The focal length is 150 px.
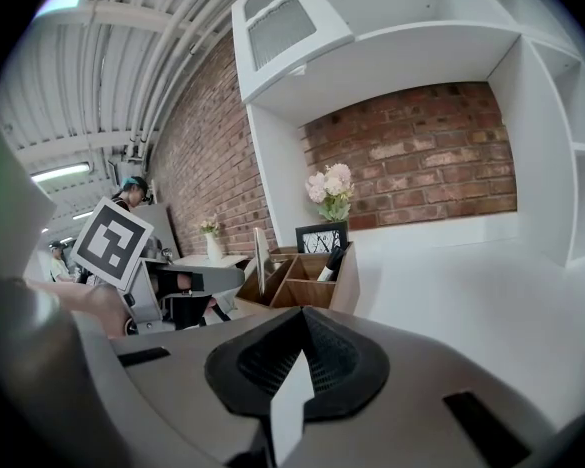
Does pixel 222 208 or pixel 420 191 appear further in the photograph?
pixel 222 208

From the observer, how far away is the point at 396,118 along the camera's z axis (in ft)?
1.210

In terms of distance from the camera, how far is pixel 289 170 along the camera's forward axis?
0.435 m

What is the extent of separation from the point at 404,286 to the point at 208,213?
4.349 ft

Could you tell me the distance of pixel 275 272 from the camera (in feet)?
0.949

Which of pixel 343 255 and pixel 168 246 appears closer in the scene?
pixel 343 255

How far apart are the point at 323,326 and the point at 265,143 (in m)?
0.411

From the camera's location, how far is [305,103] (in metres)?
0.363

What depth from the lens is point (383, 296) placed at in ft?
0.832

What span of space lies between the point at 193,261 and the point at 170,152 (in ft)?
4.546

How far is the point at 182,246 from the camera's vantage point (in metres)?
1.839

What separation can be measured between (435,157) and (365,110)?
293 millimetres

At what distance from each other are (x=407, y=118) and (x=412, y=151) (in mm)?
118

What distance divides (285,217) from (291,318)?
0.320 meters

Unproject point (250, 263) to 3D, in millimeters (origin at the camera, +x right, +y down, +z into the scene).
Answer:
(-224, 157, 787)

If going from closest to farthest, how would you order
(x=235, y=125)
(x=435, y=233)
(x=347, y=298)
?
(x=347, y=298), (x=435, y=233), (x=235, y=125)

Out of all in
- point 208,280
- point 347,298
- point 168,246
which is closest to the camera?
point 208,280

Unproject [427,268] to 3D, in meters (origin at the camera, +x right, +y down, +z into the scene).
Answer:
(0.316, 0.083, 0.275)

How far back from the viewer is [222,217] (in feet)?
3.473

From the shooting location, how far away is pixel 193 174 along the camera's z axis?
1173 mm

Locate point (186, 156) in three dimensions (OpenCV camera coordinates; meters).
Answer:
(-1.020, -0.731, 1.197)

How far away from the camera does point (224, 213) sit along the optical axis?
3.375 ft
